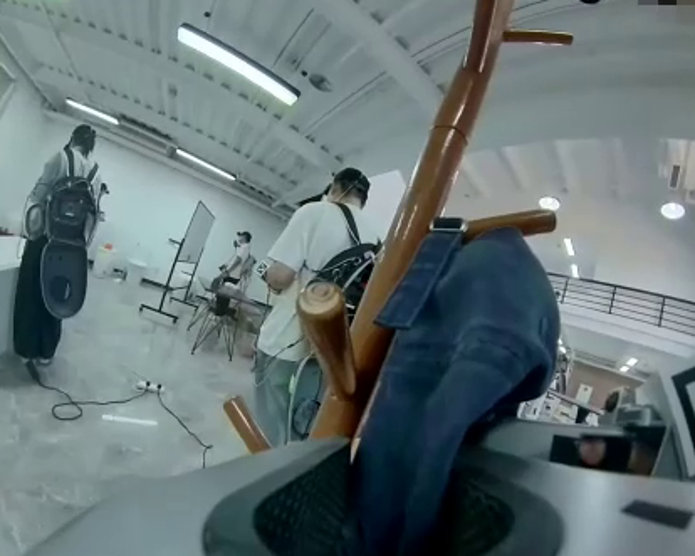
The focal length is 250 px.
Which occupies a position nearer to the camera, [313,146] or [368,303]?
[368,303]

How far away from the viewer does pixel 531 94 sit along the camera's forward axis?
135.7 cm

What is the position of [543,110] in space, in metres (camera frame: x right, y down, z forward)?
(1.302, -1.229, 1.317)

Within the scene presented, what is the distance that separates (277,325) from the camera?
3.227ft

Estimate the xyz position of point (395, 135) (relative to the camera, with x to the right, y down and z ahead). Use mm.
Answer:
(476, -1545, 2545)

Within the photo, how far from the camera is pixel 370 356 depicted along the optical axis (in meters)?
0.15

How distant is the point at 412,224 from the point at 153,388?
2.32m

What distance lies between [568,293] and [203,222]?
8.09m

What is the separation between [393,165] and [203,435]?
293.8 cm

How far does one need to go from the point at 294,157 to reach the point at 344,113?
5.051ft

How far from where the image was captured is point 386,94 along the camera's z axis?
2.04 metres

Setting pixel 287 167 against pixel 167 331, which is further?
pixel 287 167

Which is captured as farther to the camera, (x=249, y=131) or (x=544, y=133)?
(x=249, y=131)

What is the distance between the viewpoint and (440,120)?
174 mm

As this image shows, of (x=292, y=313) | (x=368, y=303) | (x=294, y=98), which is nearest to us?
(x=368, y=303)

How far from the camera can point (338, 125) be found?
274.5cm

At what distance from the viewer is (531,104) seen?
137.9 cm

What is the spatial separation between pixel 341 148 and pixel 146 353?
324.1 centimetres

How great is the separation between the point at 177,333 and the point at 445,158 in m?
3.94

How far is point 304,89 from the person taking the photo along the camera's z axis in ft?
7.69

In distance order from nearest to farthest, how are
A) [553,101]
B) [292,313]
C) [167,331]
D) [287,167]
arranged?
[292,313] → [553,101] → [167,331] → [287,167]

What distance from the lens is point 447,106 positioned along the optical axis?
175 mm

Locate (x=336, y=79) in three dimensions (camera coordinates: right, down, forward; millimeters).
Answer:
(-143, -1829, 2079)
